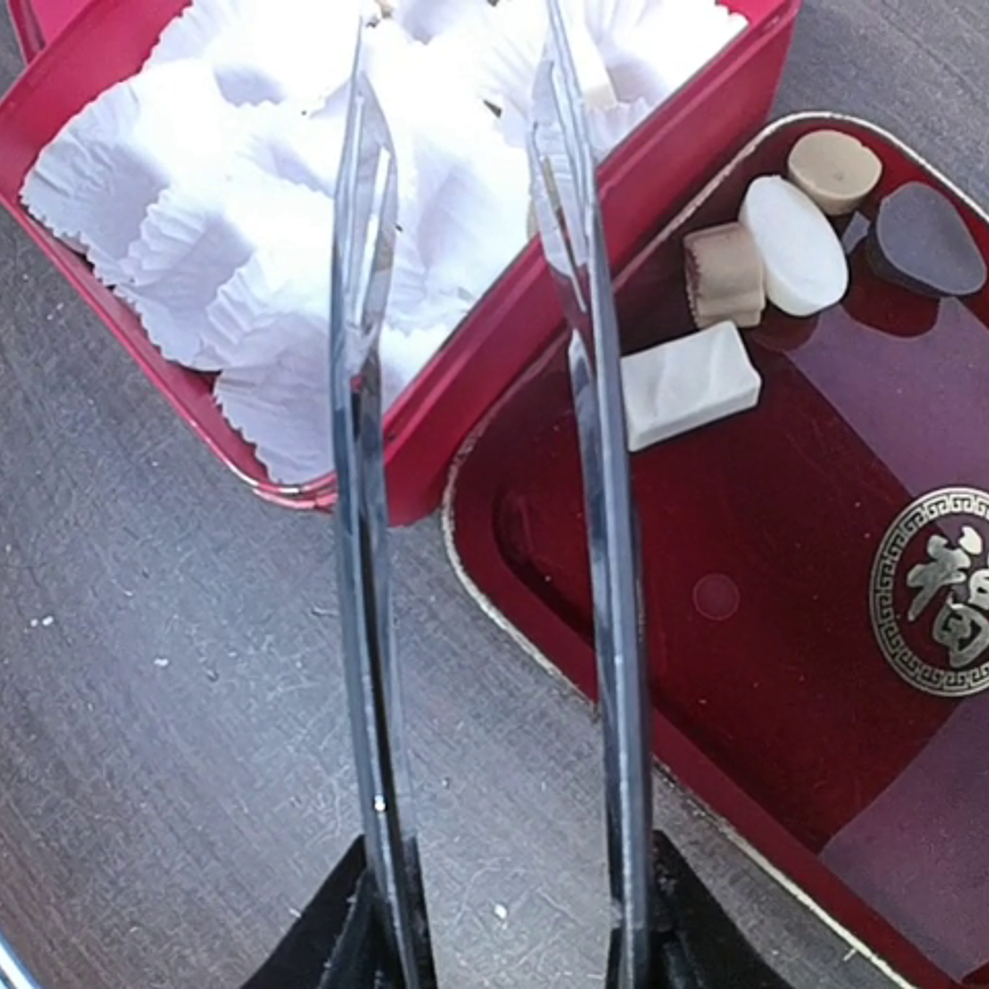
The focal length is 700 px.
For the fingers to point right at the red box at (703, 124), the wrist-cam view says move up.
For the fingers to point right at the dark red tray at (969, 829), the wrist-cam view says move down.
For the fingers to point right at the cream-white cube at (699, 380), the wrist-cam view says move up.
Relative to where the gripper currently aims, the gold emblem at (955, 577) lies 11.8 centimetres right and 0.2 centimetres up.
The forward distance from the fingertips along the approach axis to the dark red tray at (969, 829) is 3.5 centimetres.
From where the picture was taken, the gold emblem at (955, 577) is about 15.7 centimetres away.
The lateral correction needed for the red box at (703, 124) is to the right.
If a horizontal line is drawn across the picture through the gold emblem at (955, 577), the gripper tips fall below it.
